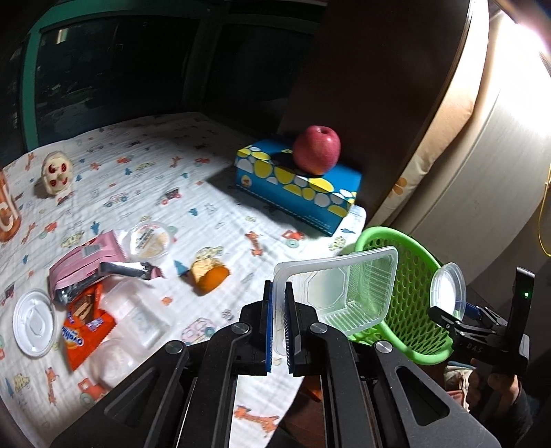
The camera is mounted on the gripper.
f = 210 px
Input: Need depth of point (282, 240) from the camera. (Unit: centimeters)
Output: 34.6 centimetres.
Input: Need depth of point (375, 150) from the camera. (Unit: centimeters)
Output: 39.4 centimetres.
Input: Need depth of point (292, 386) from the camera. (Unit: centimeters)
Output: 18.9 centimetres.
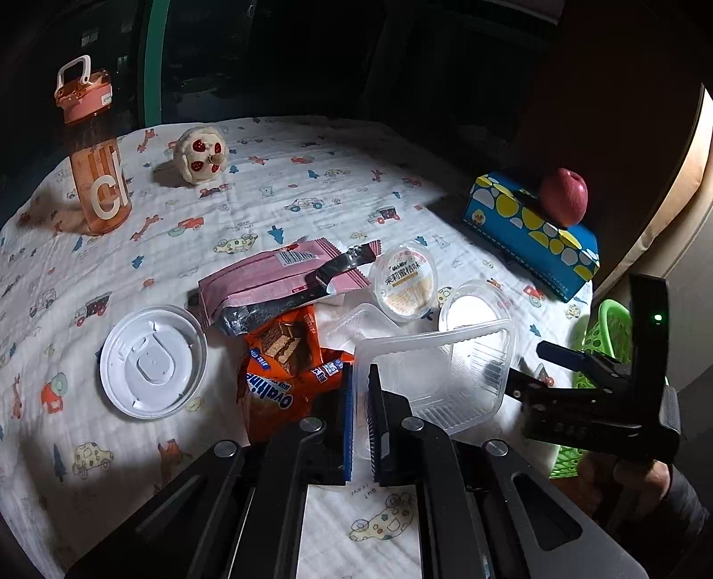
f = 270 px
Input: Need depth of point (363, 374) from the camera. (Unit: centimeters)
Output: 11.7 centimetres.
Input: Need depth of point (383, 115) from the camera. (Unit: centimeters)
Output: 70.8 centimetres.
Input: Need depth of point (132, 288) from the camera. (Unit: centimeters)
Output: 20.4 centimetres.
